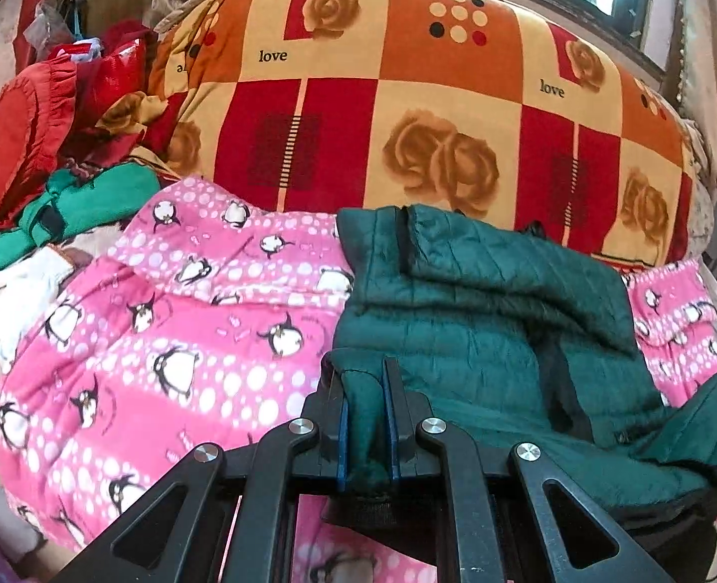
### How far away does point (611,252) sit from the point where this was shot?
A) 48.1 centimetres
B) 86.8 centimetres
A

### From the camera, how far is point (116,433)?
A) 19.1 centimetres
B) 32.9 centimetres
A

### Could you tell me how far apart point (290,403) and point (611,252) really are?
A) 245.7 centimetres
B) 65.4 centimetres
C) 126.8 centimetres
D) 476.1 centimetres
B

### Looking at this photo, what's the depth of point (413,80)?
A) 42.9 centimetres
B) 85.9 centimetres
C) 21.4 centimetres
A

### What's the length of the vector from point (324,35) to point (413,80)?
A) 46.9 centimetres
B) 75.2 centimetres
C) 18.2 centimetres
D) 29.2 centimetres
C

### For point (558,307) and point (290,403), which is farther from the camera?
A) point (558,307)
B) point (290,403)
A

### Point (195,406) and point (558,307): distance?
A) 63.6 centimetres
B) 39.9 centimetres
B

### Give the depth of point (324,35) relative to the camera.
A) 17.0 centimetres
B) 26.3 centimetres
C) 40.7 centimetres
C

